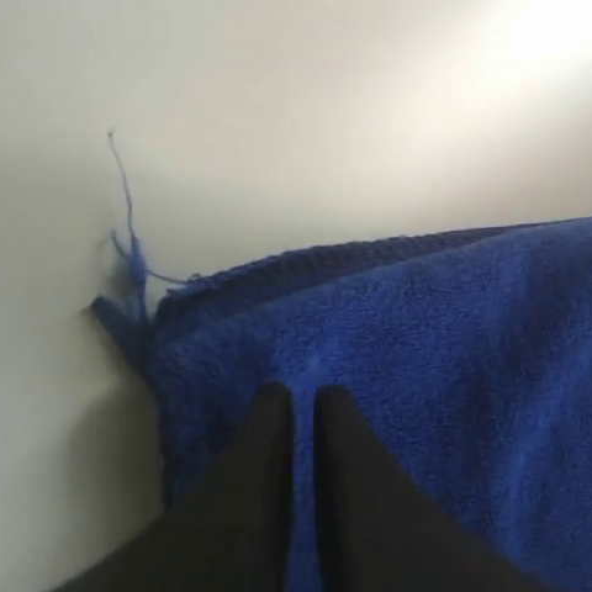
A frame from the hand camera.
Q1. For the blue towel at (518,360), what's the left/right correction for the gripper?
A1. Right 6.4 centimetres

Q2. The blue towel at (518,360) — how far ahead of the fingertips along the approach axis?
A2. 5.5 centimetres

